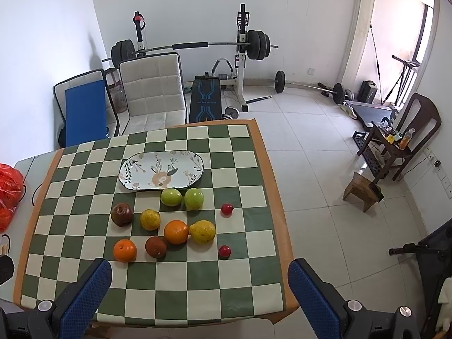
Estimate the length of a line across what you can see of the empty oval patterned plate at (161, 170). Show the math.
Real size ~ 28.6 cm
Opposite edges: (118, 172), (205, 169)
Apparent size = sqrt((205 - 118)**2 + (172 - 169)**2) = 87 px
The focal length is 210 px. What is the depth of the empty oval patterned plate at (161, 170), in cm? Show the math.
Depth = focal length * real size / apparent size = 210 * 28.6 / 87 = 69.0 cm
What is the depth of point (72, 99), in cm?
109.7
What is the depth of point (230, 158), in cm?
70.4
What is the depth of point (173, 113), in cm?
135.0
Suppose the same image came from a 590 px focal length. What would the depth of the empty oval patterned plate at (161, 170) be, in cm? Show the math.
Depth = focal length * real size / apparent size = 590 * 28.6 / 87 = 194.0 cm
